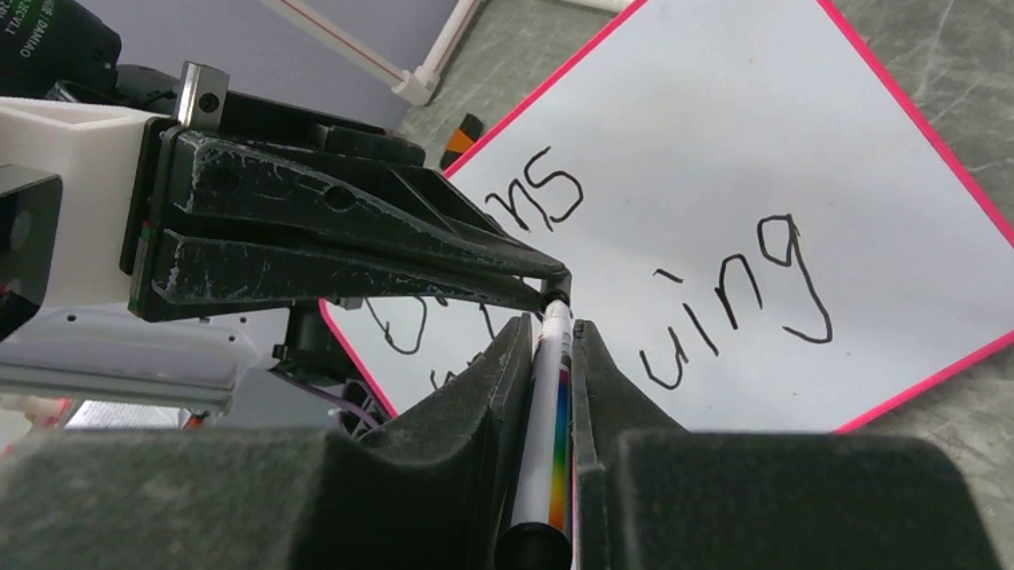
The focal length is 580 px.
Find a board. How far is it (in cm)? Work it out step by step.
Pixel: (721, 164)
Edges: (595, 37), (910, 396)
Apparent size = sqrt((910 - 595)^2 + (396 - 37)^2) = 478 px
True size: about 29.8 cm
Depth = focal length * true size / apparent size = 580 * 29.8 / 478 = 36.2 cm
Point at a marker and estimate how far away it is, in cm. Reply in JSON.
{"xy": [535, 546], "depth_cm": 7.2}
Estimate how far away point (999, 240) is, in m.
0.33
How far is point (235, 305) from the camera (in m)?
0.19
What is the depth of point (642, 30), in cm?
36.6
